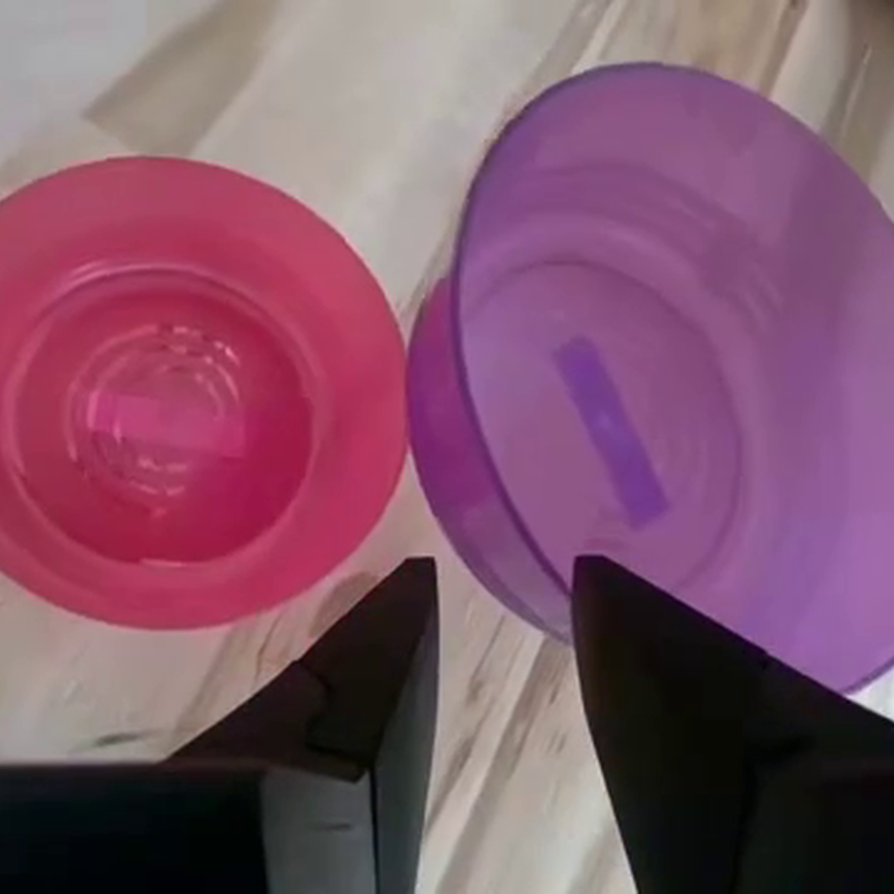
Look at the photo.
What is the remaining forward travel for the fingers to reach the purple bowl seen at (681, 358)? Along the tool axis, the purple bowl seen at (681, 358) sits beyond the tool tip by 3.3 inches.
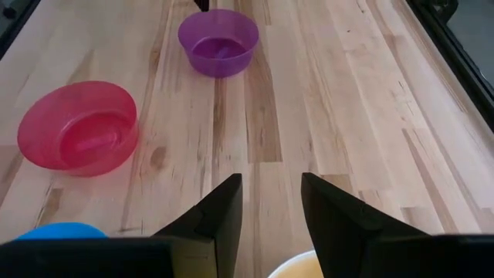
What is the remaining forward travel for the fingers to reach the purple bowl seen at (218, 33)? Along the tool axis, the purple bowl seen at (218, 33) sits beyond the tool tip by 14.2 inches.
